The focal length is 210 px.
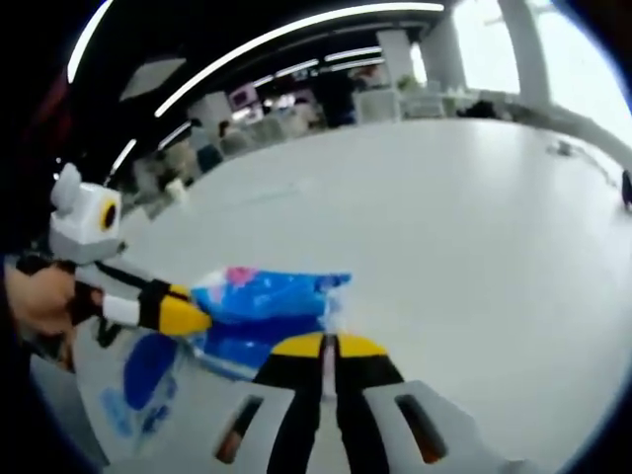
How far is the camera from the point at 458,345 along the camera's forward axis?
0.115 m

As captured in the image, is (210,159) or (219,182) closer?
(219,182)

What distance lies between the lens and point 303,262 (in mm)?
229

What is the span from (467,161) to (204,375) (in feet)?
1.685

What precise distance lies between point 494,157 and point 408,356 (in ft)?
1.467

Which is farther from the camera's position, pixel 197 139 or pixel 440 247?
pixel 197 139

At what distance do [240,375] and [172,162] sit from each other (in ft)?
16.835

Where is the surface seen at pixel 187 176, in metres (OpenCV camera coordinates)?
(-3.133, -1.465, 3.827)

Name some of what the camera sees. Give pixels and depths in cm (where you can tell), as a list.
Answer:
- blue-printed wrapper (148, 375)
- blue packet (267, 295): 16.5 cm

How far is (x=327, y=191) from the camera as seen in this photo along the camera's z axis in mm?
354

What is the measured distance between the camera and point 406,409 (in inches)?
1.83

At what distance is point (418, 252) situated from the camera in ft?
0.639

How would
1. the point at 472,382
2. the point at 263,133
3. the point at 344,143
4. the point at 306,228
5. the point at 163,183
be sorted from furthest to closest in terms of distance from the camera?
the point at 163,183, the point at 263,133, the point at 344,143, the point at 306,228, the point at 472,382

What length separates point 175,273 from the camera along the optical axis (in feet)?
0.948

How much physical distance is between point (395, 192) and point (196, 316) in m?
0.293

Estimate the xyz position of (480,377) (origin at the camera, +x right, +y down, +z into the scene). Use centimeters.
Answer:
(10.4, 9.2, 9.0)

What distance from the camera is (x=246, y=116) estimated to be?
2863mm

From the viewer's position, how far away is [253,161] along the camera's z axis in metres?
0.780
